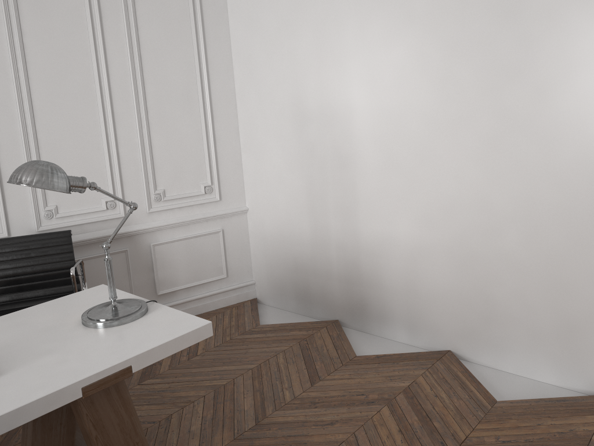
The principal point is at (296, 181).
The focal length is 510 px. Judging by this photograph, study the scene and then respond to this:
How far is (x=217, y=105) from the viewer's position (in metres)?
4.12

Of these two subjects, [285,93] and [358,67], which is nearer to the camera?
[358,67]

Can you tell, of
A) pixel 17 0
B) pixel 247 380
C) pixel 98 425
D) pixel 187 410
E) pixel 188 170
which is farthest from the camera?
pixel 188 170

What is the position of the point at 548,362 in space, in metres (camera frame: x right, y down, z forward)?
(1.38, 0.99, 2.81)

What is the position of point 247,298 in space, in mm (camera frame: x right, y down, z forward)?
(-422, 998, 4363)

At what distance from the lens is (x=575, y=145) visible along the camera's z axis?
2558 mm

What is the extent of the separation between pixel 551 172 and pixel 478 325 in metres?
1.02

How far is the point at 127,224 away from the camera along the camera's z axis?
3.81 m

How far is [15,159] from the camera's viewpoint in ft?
11.1

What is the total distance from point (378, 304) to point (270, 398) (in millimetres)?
1058

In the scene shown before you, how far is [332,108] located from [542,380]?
208cm

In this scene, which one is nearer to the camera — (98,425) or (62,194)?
(98,425)

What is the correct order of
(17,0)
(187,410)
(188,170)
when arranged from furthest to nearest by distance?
(188,170) > (17,0) > (187,410)

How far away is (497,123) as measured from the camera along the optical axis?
2.80 metres

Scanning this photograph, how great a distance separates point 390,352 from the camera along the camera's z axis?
3.33 meters

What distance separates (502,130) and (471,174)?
30cm

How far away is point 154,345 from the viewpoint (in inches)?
73.5

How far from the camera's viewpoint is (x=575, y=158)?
8.42ft

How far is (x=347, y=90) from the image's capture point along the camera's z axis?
3438mm

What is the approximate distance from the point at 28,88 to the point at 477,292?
10.3ft

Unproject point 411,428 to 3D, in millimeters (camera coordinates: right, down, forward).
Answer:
(554, 1194, 2481)

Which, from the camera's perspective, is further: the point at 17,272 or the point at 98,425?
the point at 17,272

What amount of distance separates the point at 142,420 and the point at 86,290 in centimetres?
77
